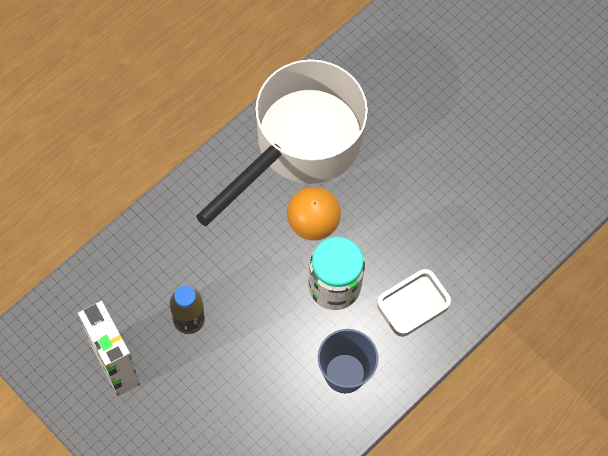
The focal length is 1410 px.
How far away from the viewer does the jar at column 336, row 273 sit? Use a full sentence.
The camera is separated from the jar at column 336, row 273 by 2.03 m.
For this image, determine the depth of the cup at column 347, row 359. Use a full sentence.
The depth of the cup at column 347, row 359 is 2.10 m.
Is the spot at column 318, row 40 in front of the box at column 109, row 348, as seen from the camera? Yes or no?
No.
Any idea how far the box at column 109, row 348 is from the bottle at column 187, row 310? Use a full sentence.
As the crow flies, the box at column 109, row 348 to the bottle at column 187, row 310 is 0.15 m.
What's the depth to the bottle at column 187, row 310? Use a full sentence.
Looking through the camera, the bottle at column 187, row 310 is about 2.03 m away.
